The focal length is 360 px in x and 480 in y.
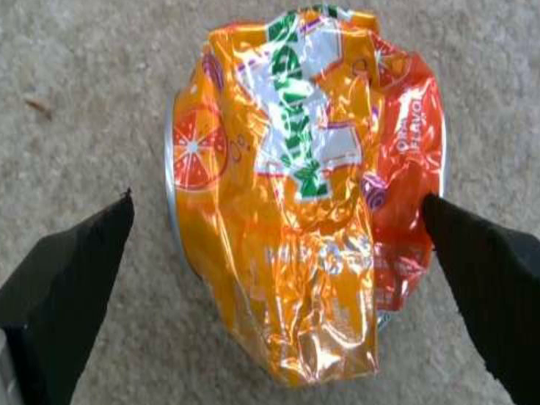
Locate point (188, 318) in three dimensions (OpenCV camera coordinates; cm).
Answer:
(-3.2, 3.4, 13.8)

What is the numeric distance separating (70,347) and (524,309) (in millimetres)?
106

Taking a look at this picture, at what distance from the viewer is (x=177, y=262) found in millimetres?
140

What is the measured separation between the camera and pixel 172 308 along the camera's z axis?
0.14 m

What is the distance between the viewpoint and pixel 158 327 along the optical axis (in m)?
0.14

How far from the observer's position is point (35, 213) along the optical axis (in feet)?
0.45

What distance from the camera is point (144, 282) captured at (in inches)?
5.43

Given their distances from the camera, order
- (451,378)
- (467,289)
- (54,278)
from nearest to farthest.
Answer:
(54,278) → (467,289) → (451,378)

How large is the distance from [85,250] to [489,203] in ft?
0.49

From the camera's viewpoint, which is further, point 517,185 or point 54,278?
point 517,185

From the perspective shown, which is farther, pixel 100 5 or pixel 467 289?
pixel 100 5

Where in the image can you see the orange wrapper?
[309,188]

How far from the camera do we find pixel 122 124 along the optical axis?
0.14m

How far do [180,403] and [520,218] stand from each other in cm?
14.8

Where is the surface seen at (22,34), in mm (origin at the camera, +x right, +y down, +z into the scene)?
(-105, -54, 145)

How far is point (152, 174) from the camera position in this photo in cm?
14.3

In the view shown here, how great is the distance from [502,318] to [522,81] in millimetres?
101

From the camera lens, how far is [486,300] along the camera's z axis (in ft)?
0.32
